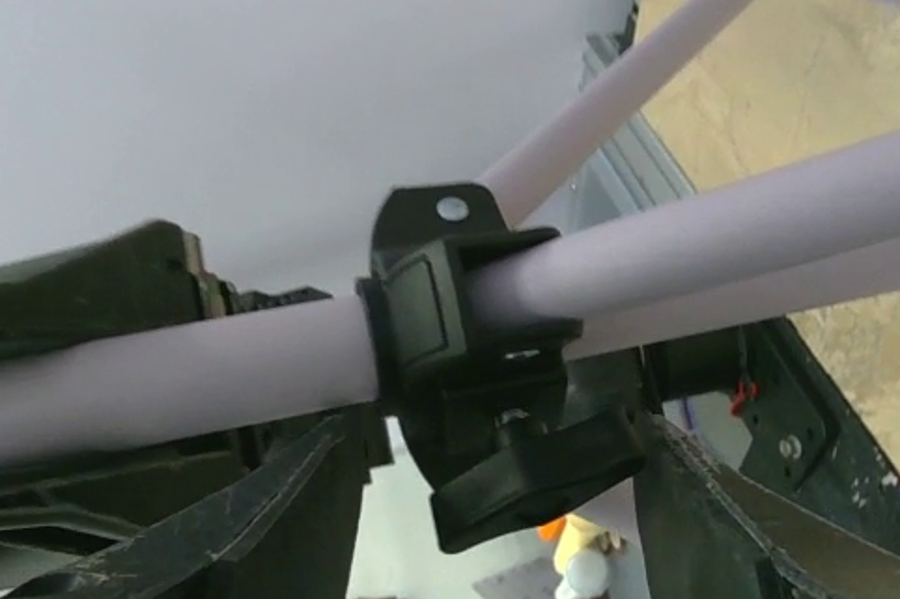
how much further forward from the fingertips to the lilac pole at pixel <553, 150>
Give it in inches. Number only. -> 2.8
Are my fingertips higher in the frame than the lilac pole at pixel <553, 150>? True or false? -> false
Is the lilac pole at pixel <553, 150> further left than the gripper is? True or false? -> false
